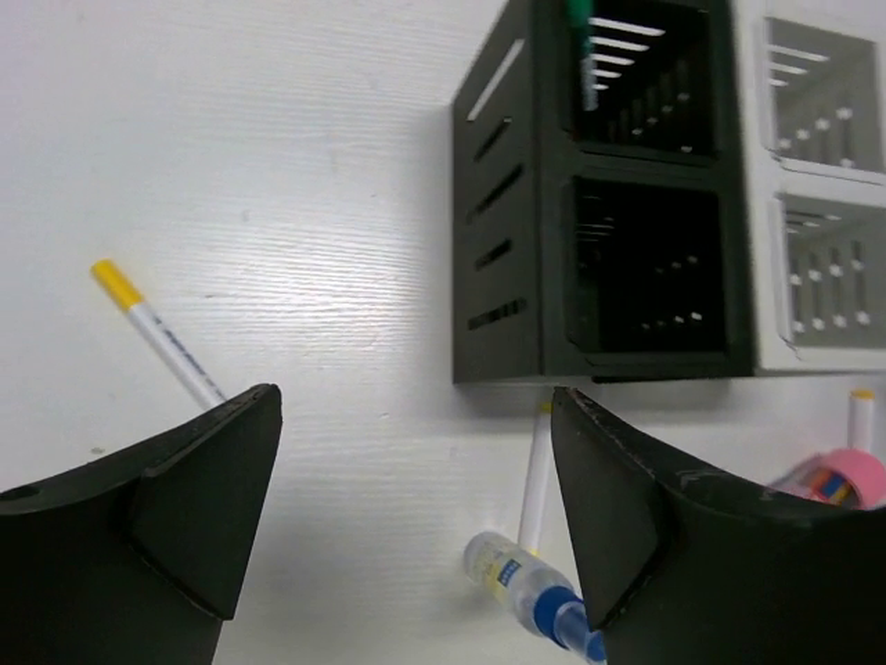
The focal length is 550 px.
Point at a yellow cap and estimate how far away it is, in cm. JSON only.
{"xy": [105, 273], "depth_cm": 29.7}
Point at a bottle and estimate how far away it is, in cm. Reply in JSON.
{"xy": [533, 592], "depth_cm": 25.2}
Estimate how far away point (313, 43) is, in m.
0.344
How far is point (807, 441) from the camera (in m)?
0.410
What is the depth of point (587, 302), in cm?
35.6
